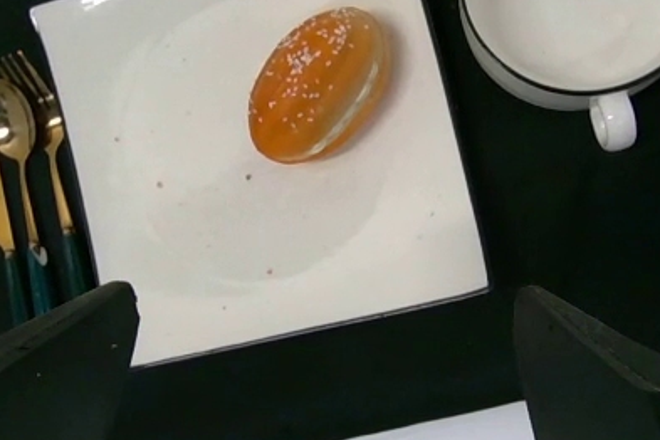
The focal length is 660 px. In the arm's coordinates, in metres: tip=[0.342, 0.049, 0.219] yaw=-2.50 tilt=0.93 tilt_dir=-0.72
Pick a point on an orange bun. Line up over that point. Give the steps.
Orange bun: pixel (319, 86)
Spot straight below the gripper: (435, 266)
Offset right in the picture ≈ -0.048 m
Offset up in the picture ≈ 0.083 m
Picture right, in the arm's axes = (cos(yaw), sin(yaw)) = (cos(-2.50), sin(-2.50)) = (-0.801, -0.598)
Picture up, in the arm's axes = (-sin(yaw), cos(yaw)) = (0.598, -0.801)
Move = offset right · picture right + offset up · picture up = -0.048 · (-0.801, -0.598) + 0.083 · (0.598, -0.801) = (0.088, -0.038) m
New position = tip + move = (0.342, 0.049) + (0.088, -0.038) = (0.430, 0.011) m
Length of the move = √(0.088² + (-0.038)²) = 0.096 m
Already lined up (within 0.02 m)? 0.096 ≥ 0.02, so no
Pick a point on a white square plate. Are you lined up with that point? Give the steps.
White square plate: pixel (237, 246)
Spot straight below the gripper: (435, 266)
Offset right in the picture ≈ -0.107 m
Offset up in the picture ≈ 0.009 m
Picture right, in the arm's axes = (cos(yaw), sin(yaw)) = (cos(-2.50), sin(-2.50)) = (-0.801, -0.598)
Picture up, in the arm's axes = (-sin(yaw), cos(yaw)) = (0.598, -0.801)
Move = offset right · picture right + offset up · picture up = -0.107 · (-0.801, -0.598) + 0.009 · (0.598, -0.801) = (0.091, 0.057) m
New position = tip + move = (0.342, 0.049) + (0.091, 0.057) = (0.433, 0.106) m
Length of the move = √(0.091² + 0.057²) = 0.107 m
Lined up (within 0.02 m)? 0.107 ≥ 0.02, so no
